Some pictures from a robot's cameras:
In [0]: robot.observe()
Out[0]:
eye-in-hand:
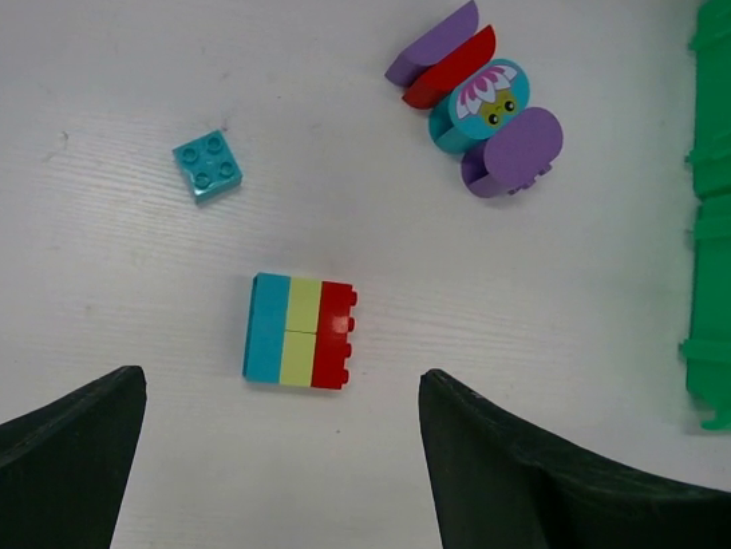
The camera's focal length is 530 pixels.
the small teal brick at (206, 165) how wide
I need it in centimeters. 3.0 centimetres.
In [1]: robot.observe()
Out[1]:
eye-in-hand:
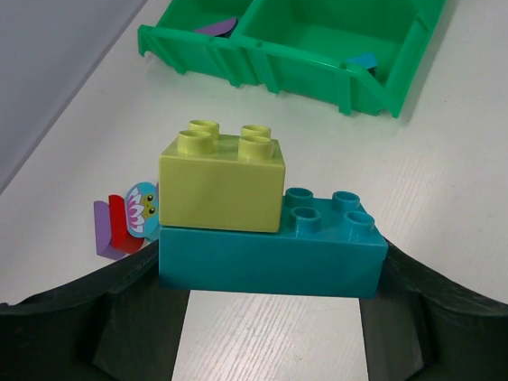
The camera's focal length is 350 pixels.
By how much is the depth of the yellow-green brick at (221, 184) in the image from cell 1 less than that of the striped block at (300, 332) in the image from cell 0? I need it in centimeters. 21.9 centimetres.
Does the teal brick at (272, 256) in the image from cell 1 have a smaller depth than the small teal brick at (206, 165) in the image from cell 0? Yes.
